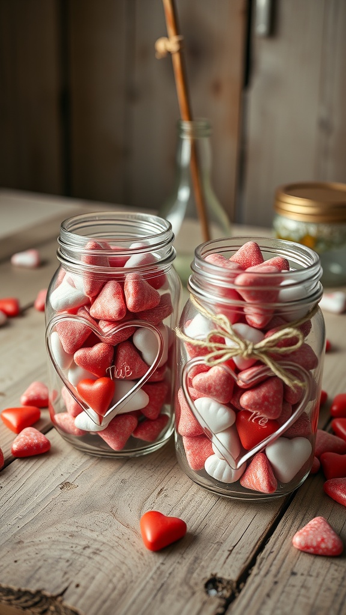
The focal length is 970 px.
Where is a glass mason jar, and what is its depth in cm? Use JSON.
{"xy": [249, 366], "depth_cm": 50.4}
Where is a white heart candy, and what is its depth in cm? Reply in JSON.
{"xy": [288, 456], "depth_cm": 51.8}
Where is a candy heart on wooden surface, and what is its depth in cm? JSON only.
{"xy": [318, 539], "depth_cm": 50.0}
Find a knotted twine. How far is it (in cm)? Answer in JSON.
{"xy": [248, 346], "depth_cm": 49.4}
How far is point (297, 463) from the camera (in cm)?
52.2
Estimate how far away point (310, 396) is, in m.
0.526
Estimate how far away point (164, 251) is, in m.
0.562
